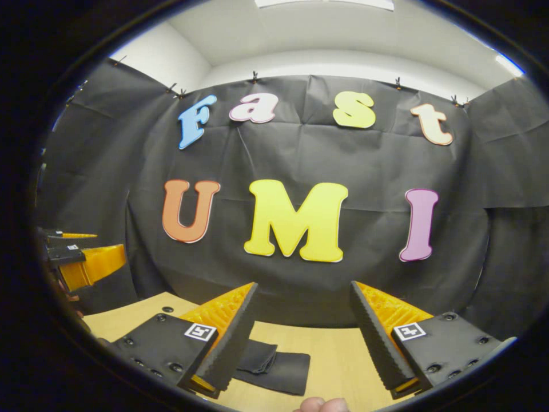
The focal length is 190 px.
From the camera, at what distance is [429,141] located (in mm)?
566

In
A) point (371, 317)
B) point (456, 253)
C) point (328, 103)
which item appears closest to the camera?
point (371, 317)

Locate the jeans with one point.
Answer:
[275, 367]

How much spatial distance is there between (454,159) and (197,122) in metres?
1.309

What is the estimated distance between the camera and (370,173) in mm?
593

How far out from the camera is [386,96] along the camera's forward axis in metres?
0.676

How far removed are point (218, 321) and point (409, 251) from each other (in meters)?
0.673

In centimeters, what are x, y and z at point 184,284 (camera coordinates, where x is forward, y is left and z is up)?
(71.1, 43.7, -39.9)

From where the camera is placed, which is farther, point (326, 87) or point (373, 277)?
point (326, 87)

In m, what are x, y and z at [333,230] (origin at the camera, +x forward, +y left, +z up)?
(0.571, -0.190, -0.090)

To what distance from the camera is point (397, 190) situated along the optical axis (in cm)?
55.7

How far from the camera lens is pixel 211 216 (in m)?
0.701

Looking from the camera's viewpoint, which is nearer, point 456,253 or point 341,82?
point 456,253

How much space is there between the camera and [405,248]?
51.0cm

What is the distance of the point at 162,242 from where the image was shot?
74.9cm

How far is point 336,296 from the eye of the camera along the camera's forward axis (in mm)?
547

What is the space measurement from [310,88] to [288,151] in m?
0.472

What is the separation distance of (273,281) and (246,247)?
16.6 centimetres
